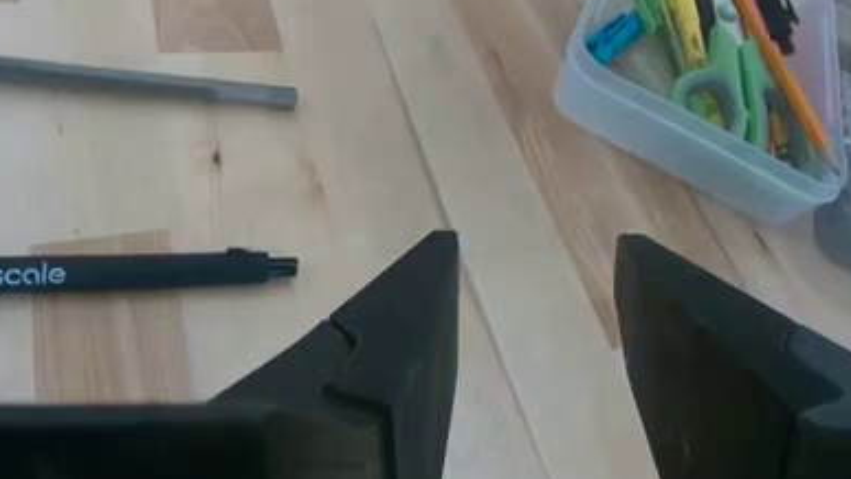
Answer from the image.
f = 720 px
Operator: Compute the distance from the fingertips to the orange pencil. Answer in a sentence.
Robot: The Euclidean distance from the gripper fingertips to the orange pencil is 28.0 cm.
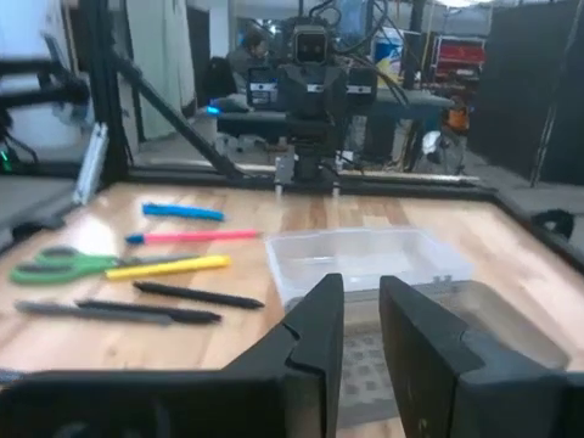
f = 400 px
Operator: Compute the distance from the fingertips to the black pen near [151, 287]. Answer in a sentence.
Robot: The Euclidean distance from the gripper fingertips to the black pen near [151, 287] is 36.8 cm.
